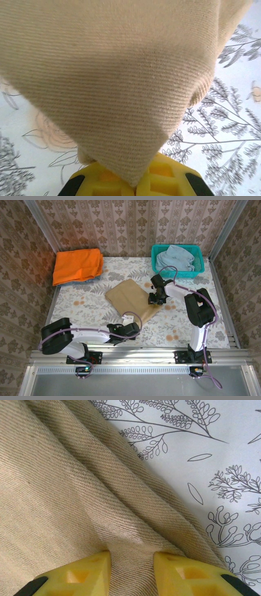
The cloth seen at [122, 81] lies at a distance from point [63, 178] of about 8.0 cm.
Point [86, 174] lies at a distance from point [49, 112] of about 2.9 cm.
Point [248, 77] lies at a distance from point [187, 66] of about 11.2 cm.
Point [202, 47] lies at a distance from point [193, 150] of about 8.3 cm.
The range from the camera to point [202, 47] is 7.0 cm.
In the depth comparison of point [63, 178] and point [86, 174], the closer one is point [86, 174].
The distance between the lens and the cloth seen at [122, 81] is 6.1 cm.
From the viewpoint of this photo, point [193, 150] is 12.2 cm away.
